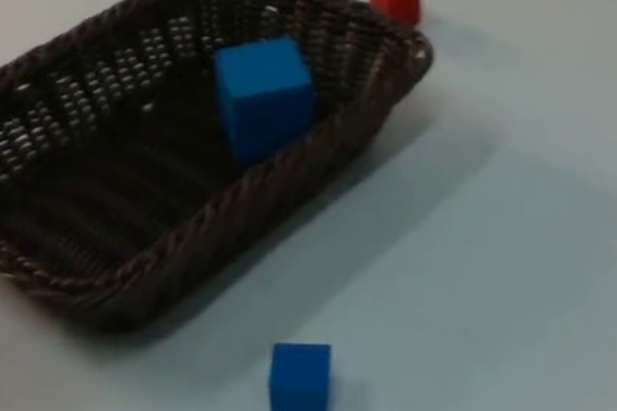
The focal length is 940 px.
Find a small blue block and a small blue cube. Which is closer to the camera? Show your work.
Small blue block: pixel (302, 366), depth ≈ 46.2 cm
Small blue cube: pixel (265, 74), depth ≈ 55.6 cm
Depths: 46.2 < 55.6
Closer: small blue block
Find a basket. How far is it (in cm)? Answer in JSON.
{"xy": [79, 167], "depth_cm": 59.3}
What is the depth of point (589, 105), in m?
0.64
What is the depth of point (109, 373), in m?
0.50
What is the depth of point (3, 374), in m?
0.50
